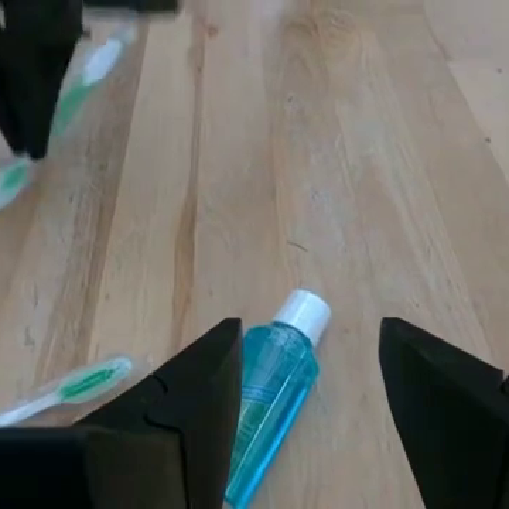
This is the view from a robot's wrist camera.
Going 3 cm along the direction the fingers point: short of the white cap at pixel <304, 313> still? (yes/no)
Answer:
yes
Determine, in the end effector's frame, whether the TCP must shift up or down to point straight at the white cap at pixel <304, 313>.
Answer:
down
